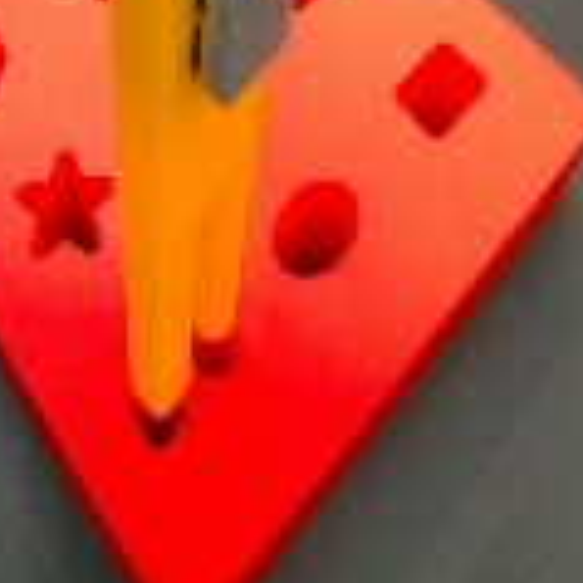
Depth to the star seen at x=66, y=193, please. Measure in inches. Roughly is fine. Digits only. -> 12
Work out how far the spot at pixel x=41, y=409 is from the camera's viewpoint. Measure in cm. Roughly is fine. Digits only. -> 26
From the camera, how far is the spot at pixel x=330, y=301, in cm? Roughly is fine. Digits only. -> 29
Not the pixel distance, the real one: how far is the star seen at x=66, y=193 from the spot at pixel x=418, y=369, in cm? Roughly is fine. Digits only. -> 15
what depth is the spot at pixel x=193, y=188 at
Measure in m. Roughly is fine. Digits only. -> 0.17
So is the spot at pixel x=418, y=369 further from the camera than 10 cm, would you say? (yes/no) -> Yes.
